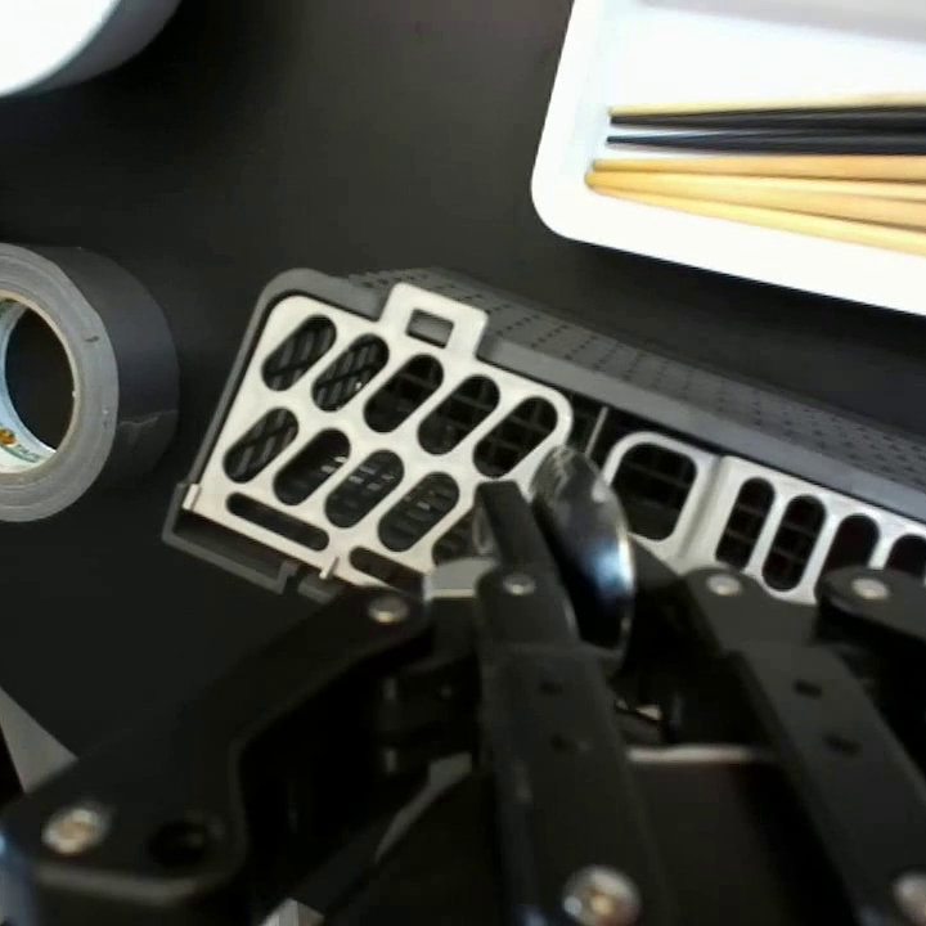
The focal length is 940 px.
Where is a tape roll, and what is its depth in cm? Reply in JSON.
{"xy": [112, 373], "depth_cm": 38.3}
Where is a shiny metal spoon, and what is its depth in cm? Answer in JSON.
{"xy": [608, 558], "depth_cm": 14.0}
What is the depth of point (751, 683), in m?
0.098
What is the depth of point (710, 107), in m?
0.332
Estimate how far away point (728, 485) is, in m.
0.222
